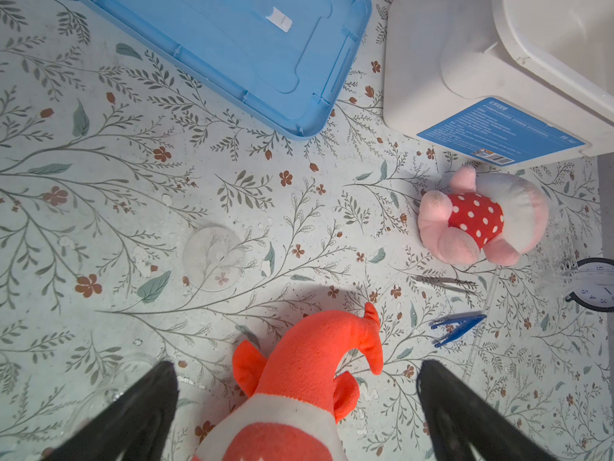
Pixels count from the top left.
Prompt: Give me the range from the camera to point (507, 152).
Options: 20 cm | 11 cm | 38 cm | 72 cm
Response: 38 cm

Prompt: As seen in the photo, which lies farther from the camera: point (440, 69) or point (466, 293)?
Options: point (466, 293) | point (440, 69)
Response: point (466, 293)

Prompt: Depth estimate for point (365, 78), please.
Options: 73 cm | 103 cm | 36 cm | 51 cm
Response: 36 cm

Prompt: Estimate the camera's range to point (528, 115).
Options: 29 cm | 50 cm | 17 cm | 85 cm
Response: 29 cm

